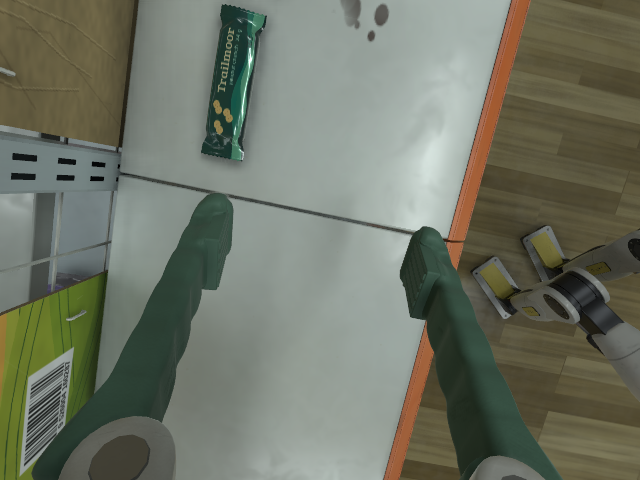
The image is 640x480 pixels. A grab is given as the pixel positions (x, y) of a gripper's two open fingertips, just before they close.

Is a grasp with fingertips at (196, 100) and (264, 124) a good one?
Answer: Yes

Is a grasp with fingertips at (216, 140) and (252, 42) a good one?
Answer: No

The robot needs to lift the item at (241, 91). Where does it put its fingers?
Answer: [[200, 80], [267, 94]]

